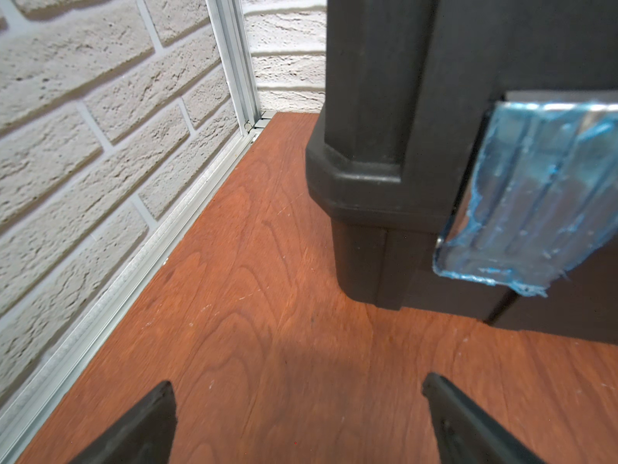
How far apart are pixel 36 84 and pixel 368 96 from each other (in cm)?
26.2

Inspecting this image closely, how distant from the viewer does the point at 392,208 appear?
101 mm

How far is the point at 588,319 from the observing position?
0.128 m

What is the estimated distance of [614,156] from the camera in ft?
0.229

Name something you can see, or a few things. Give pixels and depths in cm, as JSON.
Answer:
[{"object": "big black toolbox", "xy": [421, 120], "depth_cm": 8.0}]

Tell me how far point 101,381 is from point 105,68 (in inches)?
10.02

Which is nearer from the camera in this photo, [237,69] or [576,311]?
[576,311]

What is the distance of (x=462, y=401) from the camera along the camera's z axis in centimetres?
7.9

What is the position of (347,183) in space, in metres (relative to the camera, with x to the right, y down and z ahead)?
(0.014, -0.017, 0.100)

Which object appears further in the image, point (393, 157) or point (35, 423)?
point (35, 423)

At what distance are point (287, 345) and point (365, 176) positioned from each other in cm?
12.5

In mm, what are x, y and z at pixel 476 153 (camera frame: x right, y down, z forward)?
(52, -23, 81)

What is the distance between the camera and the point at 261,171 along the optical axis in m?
0.314

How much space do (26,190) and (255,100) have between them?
0.340m

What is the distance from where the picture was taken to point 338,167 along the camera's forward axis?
10.1cm

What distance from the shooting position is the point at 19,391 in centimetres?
21.4

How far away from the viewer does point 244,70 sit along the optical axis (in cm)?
42.1

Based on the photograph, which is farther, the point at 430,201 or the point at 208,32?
the point at 208,32
